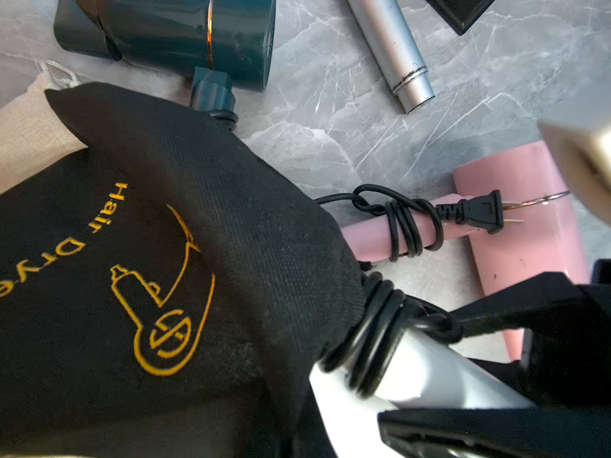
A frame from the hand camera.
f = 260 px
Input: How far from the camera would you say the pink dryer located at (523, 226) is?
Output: Roughly 19.6 cm from the viewpoint.
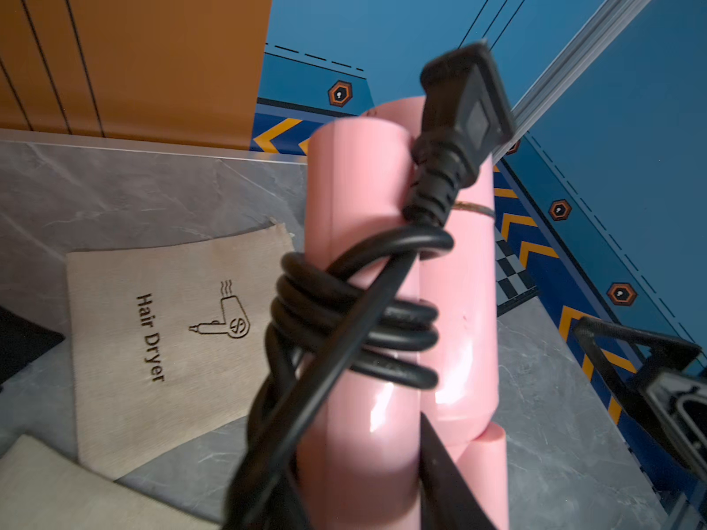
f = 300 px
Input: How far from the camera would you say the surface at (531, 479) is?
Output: Roughly 41.7 cm from the viewpoint.
